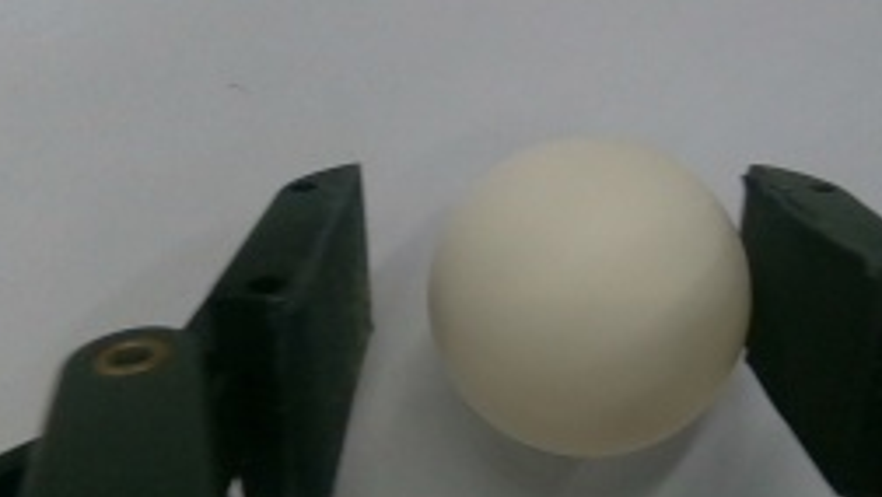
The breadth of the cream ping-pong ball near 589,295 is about 3.5 cm.
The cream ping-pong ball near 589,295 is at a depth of 7.9 cm.
